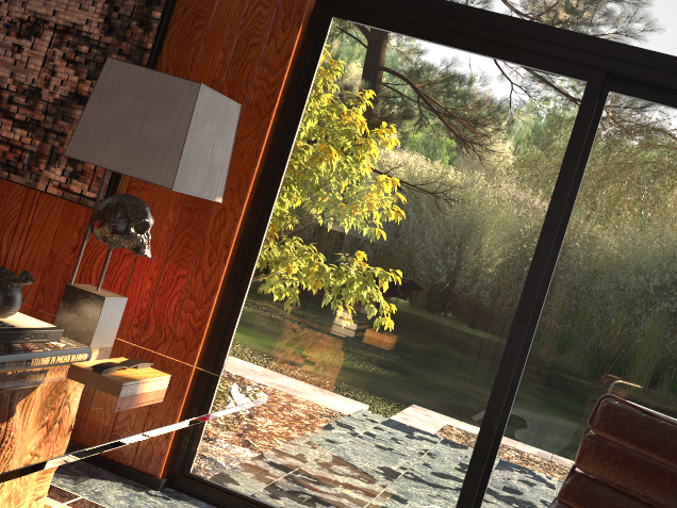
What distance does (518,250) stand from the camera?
3310mm

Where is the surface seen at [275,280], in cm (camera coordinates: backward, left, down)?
(-355, 24, 10)

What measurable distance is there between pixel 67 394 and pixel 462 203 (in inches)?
69.9

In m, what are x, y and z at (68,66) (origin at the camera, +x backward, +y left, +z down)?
(-3.67, 1.04, -0.72)

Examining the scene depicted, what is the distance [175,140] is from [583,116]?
5.17ft

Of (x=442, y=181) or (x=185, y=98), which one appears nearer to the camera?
(x=185, y=98)

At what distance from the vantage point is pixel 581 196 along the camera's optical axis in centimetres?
330

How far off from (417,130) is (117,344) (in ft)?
4.54

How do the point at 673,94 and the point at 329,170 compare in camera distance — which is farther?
the point at 329,170

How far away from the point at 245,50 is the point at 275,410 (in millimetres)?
1345

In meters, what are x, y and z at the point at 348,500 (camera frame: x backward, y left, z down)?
(-3.43, -0.04, 0.88)

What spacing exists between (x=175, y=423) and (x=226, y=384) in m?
0.54

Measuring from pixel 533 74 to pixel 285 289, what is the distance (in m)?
1.20

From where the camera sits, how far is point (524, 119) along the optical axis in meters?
3.33

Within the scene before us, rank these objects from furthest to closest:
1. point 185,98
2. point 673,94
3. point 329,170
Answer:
point 329,170, point 673,94, point 185,98

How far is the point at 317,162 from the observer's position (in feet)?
11.6

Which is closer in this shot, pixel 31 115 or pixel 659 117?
pixel 659 117

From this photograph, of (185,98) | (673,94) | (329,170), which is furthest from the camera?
(329,170)

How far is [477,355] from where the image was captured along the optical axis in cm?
333

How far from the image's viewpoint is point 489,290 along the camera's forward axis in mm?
3332

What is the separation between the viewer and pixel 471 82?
3385 mm

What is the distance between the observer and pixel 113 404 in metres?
2.01

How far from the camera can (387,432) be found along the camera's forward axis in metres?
3.40
